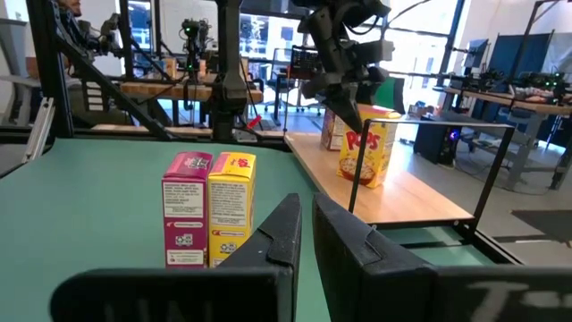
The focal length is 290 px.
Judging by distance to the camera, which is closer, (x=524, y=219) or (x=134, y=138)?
(x=134, y=138)

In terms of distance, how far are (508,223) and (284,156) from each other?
2.44 meters

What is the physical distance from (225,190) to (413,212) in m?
0.28

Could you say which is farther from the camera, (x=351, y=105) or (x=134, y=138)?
(x=134, y=138)

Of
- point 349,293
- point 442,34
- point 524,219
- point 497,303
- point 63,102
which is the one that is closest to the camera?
point 497,303

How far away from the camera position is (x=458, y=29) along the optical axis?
11.933 feet

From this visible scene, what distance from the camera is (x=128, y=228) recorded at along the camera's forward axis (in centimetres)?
35.7

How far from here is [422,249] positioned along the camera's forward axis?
0.39 metres

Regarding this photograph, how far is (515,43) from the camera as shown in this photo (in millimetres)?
3019

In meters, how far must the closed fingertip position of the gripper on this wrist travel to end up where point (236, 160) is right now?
0.21

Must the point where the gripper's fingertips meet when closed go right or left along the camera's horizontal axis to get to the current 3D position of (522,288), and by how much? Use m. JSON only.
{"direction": "right", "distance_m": 0.019}

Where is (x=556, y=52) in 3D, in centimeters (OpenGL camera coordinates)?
(266.5, 107.5, -282.2)

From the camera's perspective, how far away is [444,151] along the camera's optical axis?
10.334 feet

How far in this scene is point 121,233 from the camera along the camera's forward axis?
1.141 feet

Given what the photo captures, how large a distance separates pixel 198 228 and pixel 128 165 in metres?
0.34

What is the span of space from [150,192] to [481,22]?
14.100 ft

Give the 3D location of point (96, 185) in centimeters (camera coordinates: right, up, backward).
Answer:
(-29.7, -3.7, -45.8)

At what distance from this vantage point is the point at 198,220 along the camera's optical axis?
269mm

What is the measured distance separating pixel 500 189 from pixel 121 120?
3.33m

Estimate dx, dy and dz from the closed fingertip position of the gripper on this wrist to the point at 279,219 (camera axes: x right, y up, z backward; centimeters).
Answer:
(-1.2, 0.2, 2.7)

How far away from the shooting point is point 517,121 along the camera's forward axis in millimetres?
2947

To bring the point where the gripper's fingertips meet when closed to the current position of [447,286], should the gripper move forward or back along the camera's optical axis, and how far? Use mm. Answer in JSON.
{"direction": "back", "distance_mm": 74}

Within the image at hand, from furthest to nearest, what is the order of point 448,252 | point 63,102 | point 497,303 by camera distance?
point 63,102 → point 448,252 → point 497,303

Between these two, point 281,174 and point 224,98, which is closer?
point 281,174

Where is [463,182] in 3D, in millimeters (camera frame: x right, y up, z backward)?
(1655, -190, -2665)

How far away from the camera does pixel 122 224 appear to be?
363mm

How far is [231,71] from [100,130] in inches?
13.60
